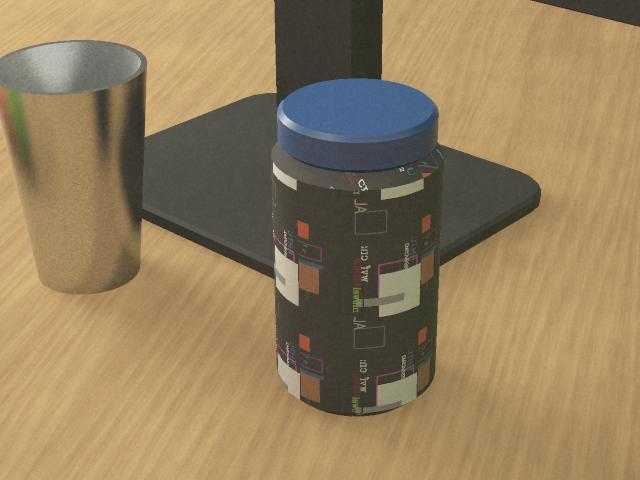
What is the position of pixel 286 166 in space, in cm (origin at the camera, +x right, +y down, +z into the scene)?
(-1.3, -2.8, 50.4)

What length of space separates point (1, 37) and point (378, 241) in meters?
0.553

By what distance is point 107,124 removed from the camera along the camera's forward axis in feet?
1.938

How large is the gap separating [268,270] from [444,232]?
0.307ft

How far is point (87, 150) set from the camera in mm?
593

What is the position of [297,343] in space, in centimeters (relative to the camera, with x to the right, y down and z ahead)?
(-0.9, 4.2, 53.3)

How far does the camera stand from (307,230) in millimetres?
504

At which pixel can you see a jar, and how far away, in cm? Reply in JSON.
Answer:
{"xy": [356, 244], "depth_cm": 50.0}

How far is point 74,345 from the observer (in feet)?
1.951

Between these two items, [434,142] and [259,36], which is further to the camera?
[259,36]

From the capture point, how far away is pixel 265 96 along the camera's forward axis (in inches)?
32.82

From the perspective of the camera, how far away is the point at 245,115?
806 mm

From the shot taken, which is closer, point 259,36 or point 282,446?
point 282,446

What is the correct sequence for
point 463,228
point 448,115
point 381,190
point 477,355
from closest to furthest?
point 381,190
point 477,355
point 463,228
point 448,115

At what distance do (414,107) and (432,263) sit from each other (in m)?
0.063

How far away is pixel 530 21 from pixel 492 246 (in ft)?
1.195

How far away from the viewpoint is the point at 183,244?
2.230 ft

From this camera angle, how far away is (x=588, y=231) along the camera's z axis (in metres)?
0.689
